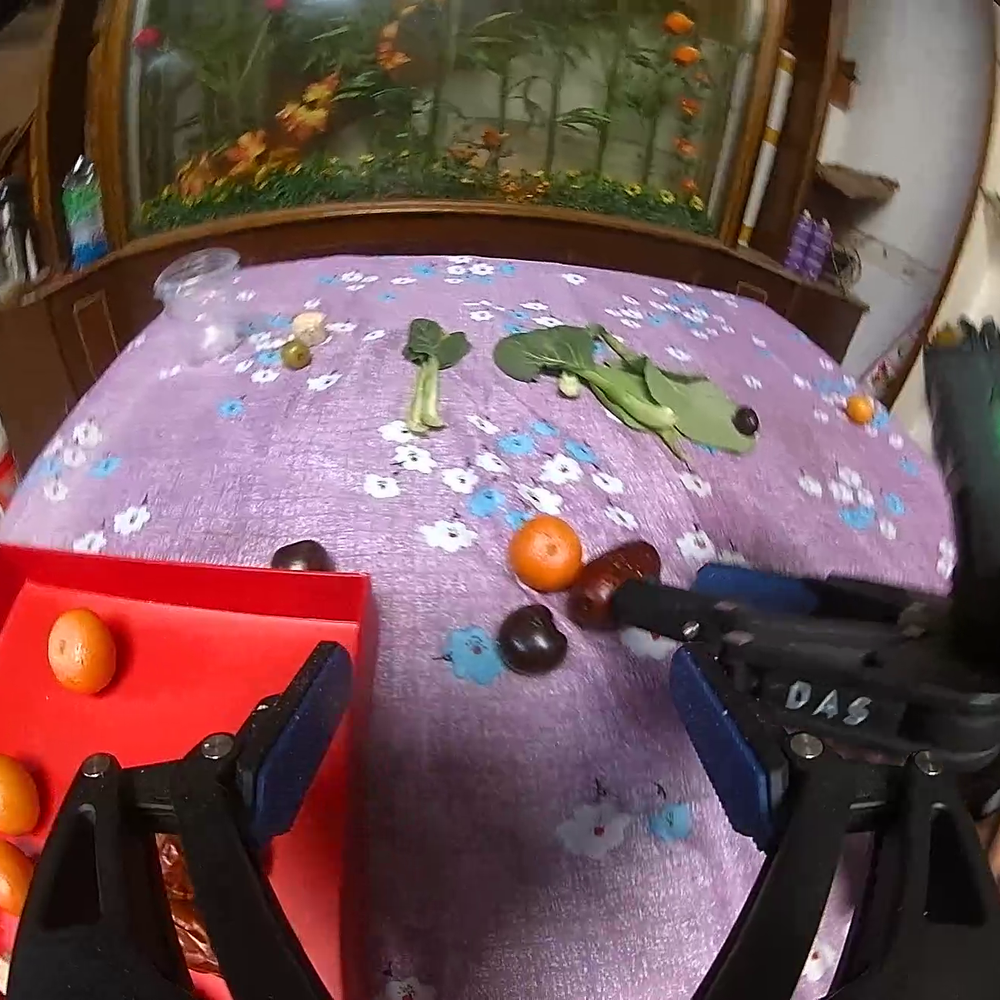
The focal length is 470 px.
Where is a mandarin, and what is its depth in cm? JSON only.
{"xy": [546, 552], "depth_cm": 20.2}
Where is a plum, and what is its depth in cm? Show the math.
Location: (531, 639)
Edges: (511, 611), (548, 673)
Size in the image = √((548 − 511)² + (673 − 611)²) = 72 px
Real size ≈ 2.9 cm
Depth = focal length × real size / size in the image = 470 × 2.9 / 72 = 18.9 cm
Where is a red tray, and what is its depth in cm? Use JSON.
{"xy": [206, 585], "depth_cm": 16.8}
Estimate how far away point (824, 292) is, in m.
1.182
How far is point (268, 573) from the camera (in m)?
0.165
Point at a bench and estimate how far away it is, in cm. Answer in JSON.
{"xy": [591, 885], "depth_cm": 12.8}
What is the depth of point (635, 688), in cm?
18.5
